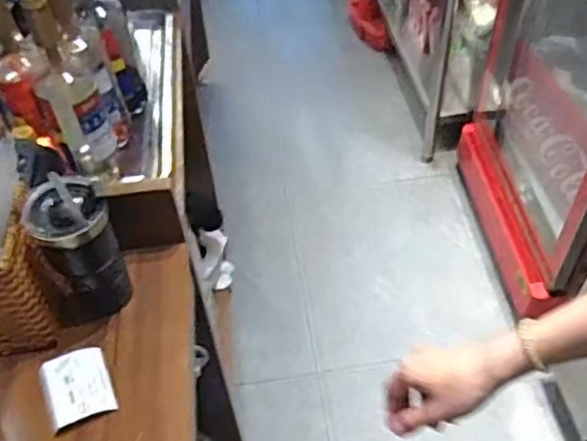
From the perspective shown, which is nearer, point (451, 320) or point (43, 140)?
point (43, 140)

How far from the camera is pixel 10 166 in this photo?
62.5cm

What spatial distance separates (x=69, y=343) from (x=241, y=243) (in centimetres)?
106.2

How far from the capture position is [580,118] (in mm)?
1420

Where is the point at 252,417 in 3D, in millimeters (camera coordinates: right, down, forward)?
(-92, 447, 1442)

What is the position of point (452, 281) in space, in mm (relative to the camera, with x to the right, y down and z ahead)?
(448, 171, 1772)

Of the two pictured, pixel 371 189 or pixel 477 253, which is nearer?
pixel 477 253

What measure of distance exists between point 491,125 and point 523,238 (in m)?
0.424

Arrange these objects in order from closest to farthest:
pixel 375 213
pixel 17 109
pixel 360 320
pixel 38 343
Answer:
pixel 38 343
pixel 17 109
pixel 360 320
pixel 375 213

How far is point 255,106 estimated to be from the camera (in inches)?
84.31

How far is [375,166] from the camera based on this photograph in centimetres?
200.6

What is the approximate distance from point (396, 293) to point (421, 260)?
0.137 metres

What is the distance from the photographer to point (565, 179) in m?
1.471

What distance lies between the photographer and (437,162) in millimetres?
2000

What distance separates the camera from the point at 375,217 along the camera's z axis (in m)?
1.907

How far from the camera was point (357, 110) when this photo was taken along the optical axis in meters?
2.194

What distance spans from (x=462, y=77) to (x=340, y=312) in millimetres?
788

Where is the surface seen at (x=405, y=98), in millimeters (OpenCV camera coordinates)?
(398, -432, 2246)

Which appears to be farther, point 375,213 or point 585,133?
point 375,213

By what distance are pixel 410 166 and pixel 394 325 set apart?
1.816ft

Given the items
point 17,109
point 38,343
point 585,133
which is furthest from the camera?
point 585,133

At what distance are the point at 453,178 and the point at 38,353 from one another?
1.501m

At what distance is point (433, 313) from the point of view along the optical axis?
5.649ft
